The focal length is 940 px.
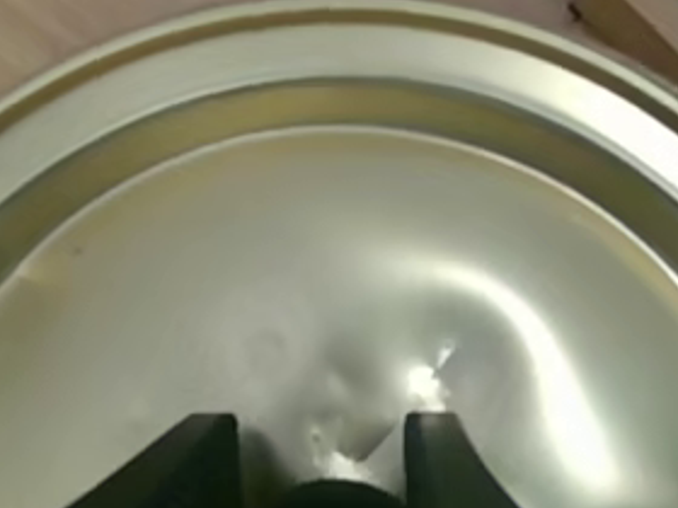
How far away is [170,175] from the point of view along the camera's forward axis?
142 millimetres

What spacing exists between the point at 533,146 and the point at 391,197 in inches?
0.88

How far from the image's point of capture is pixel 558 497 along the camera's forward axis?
13.0 cm

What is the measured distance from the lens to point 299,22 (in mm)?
137

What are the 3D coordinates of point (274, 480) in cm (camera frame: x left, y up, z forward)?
(0.9, -3.2, 13.8)

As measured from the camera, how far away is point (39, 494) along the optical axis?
14.2 centimetres

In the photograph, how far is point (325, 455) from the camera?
0.137 metres

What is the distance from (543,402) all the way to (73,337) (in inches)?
2.72

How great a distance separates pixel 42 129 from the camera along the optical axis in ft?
0.459

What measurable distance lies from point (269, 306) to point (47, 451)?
3.9cm

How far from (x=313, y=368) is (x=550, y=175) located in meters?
0.045

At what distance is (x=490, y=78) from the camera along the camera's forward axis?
0.136 meters

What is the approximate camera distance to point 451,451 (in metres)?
0.117

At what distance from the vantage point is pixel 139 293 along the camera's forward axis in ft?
0.466

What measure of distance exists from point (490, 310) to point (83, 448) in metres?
0.063

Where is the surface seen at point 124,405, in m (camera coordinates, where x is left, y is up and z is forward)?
(0.031, -0.022, 0.141)

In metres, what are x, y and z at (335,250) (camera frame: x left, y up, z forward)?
(0.000, 0.001, 0.138)

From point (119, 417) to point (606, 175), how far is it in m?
0.080
